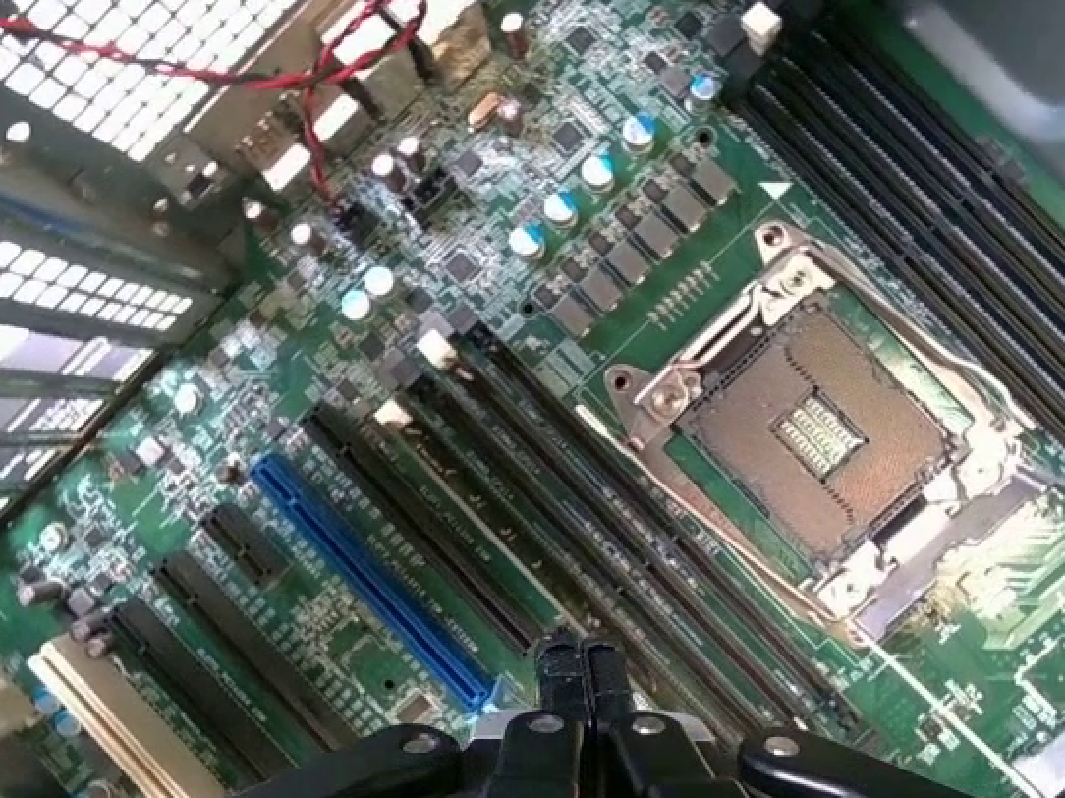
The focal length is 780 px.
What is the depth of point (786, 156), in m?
0.203
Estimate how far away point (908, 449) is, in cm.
20.4
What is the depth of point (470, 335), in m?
0.197
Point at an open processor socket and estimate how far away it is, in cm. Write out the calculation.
Position in the image: (820, 427)
Endpoints: (716, 318), (942, 553)
Size in the image = √((942 − 716)² + (553 − 318)²) = 326 px
Physical size ≈ 8.4 cm
Distance from the camera = focal length × physical size / size in the image = 780 × 8.4 / 326 = 20.1 cm
